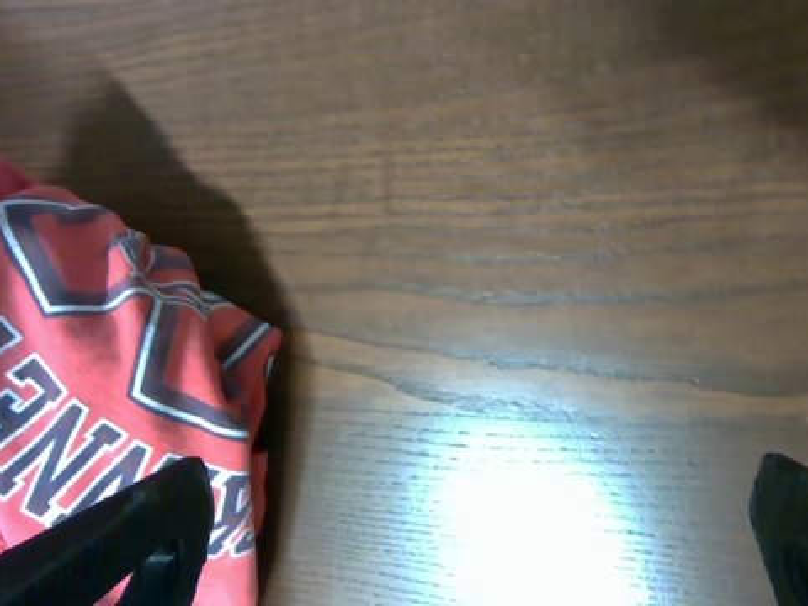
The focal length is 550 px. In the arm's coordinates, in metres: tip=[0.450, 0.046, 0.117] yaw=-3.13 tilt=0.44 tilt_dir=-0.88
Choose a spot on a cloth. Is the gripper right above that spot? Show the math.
Cloth: at (106, 361)
Where the gripper would land: (569, 361)
Offset right in the picture ≈ -0.166 m
Offset up in the picture ≈ 0.001 m
Picture right, in the arm's axes = (cos(yaw), sin(yaw)) = (cos(-3.13), sin(-3.13)) = (-1.000, -0.012)
Picture up, in the arm's axes = (-sin(yaw), cos(yaw)) = (0.012, -1.000)
Move = offset right × picture right + offset up × picture up = -0.166 × (-1.000, -0.012) + 0.001 × (0.012, -1.000) = (0.166, 0.001) m
Goal = tip + move = (0.450, 0.046) + (0.166, 0.001) = (0.616, 0.047) m
Length of the move = √(0.166² + 0.001²) = 0.166 m
Lined up (within 0.02 m)? 0.166 ≥ 0.02, so no
